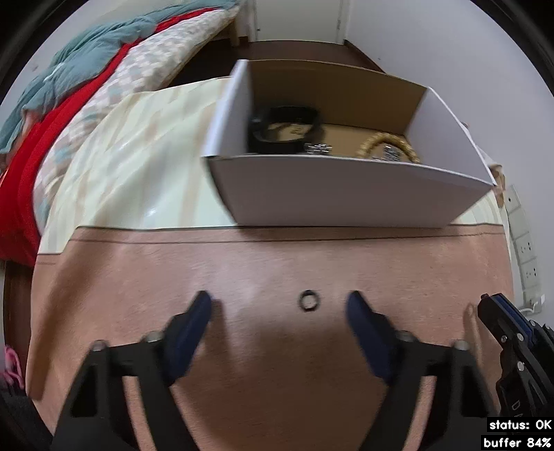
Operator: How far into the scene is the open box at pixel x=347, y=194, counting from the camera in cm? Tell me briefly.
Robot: 10.7 cm or so.
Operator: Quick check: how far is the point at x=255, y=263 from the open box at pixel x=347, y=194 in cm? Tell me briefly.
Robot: They're about 7.1 cm apart.
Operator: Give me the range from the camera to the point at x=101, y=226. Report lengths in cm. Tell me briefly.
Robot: I'd say 12.9 cm.
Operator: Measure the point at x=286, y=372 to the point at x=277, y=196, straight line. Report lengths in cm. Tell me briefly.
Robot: About 10.4 cm.
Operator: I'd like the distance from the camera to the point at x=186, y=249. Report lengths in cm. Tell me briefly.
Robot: Looks like 14.0 cm.
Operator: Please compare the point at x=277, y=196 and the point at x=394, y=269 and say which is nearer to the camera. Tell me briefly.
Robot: The point at x=277, y=196.
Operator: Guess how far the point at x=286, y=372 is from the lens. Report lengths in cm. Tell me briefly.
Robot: Depth: 11.0 cm.
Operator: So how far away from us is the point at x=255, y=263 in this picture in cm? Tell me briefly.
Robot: It's roughly 13.7 cm from the lens.
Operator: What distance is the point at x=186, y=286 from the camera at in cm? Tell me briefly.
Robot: About 13.0 cm.
